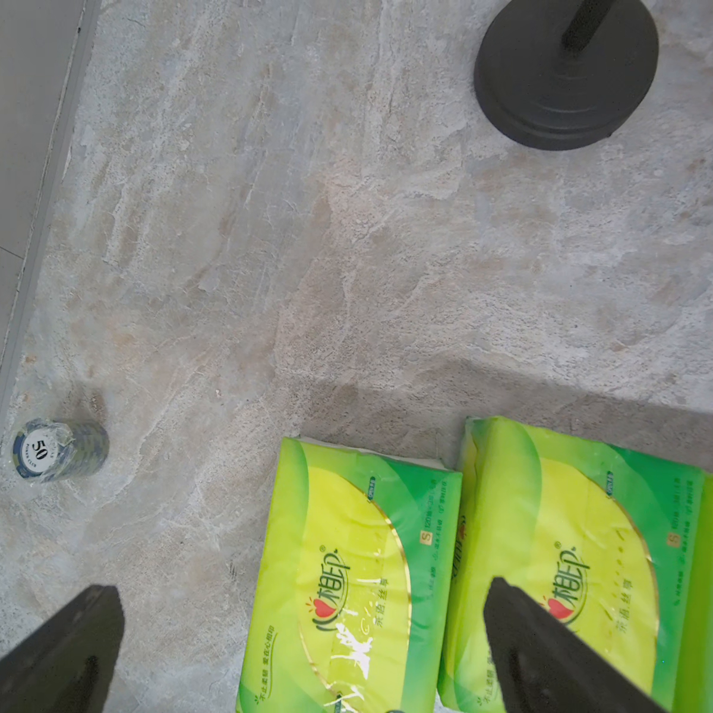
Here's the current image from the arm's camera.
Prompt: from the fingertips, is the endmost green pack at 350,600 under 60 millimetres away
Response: no

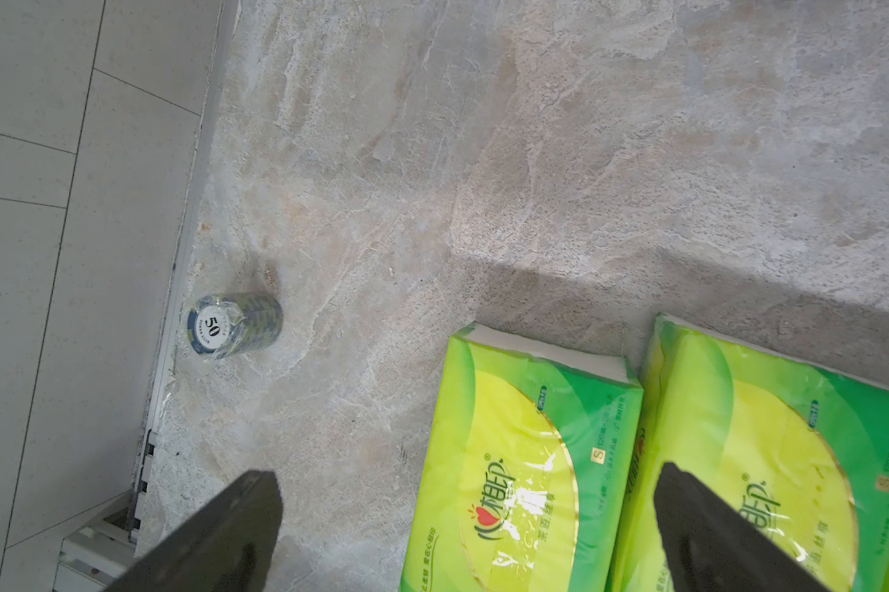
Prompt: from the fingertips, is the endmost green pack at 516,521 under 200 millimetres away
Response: yes

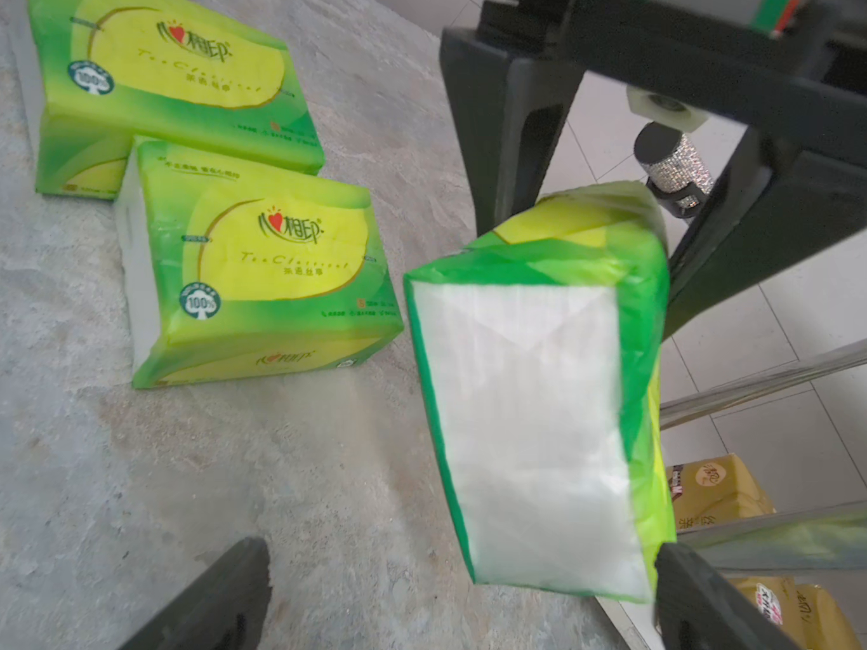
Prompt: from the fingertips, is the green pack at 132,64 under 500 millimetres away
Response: yes

